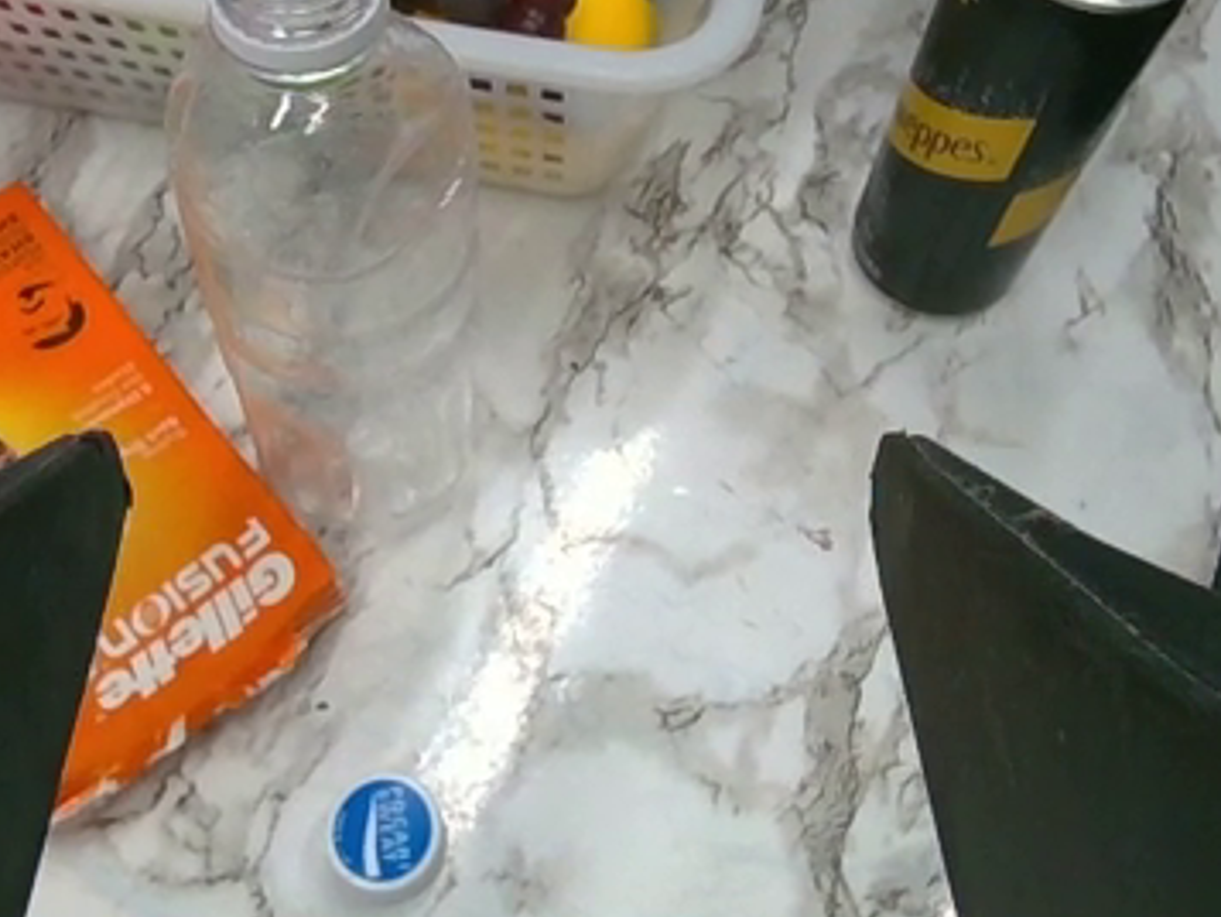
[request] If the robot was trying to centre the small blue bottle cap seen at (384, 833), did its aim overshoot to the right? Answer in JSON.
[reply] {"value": "yes"}
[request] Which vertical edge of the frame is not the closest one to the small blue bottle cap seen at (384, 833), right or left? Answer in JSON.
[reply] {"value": "right"}
